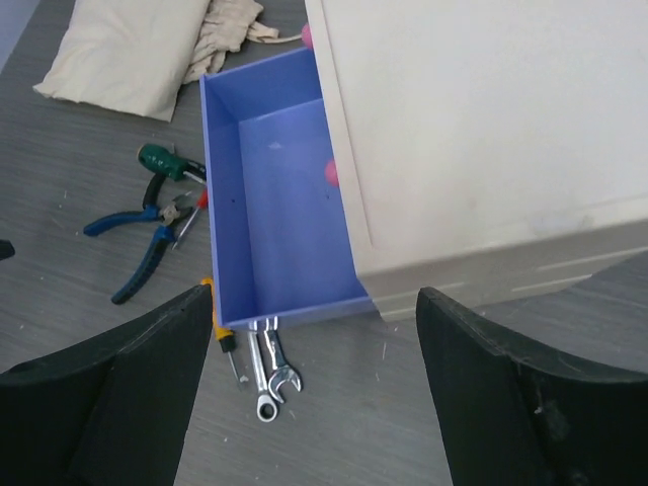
**i need the depth for point (x=150, y=27)
Measure in mm. Just the number.**
545

**i need the depth for the cream chest seen at (x=476, y=132)
Measure in mm. Just the number.**
193

**i need the depth for point (x=100, y=279)
Measure in mm. Just the number.**
500

**i need the depth for point (x=482, y=211)
Measure in mm. Just the number.**
182

**i need the depth for point (x=289, y=131)
Measure in mm. Just the number.**
400

**i need the depth for point (x=168, y=421)
Measure in mm. Just the number.**
107

**At what distance from the camera does point (x=408, y=405) appear? Measure in mm. Just the number.**
384

